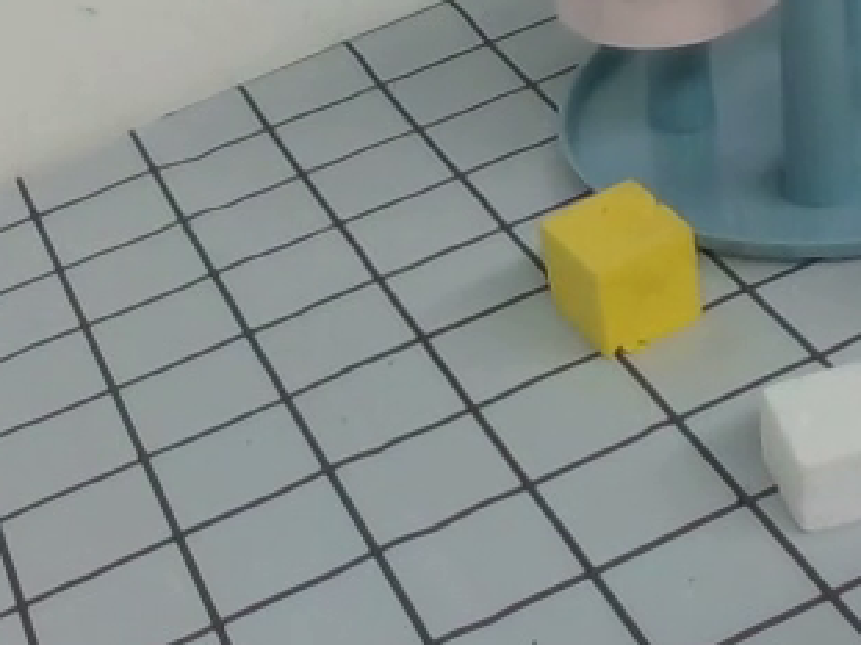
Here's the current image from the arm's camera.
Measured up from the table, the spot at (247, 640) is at 0.0 cm.
